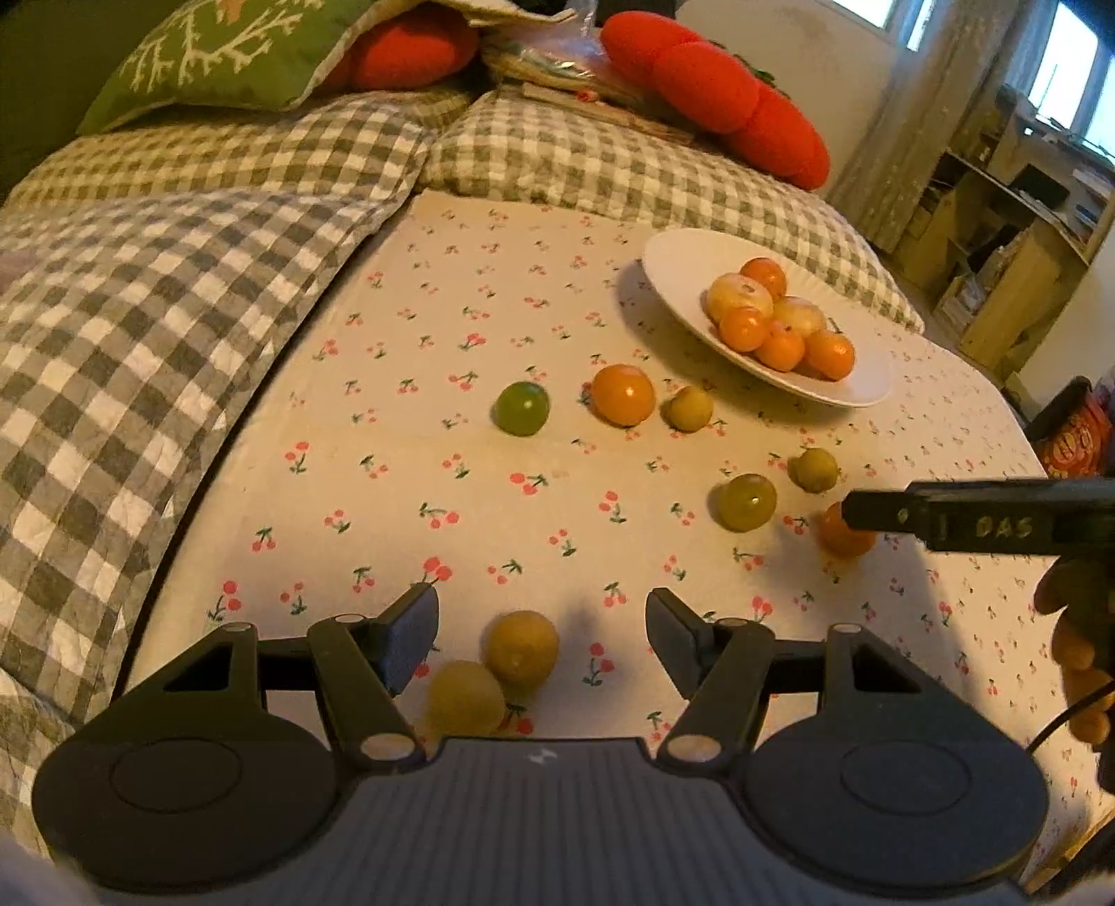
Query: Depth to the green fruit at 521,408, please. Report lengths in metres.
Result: 0.252
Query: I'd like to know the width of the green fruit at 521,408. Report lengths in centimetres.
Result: 2.6
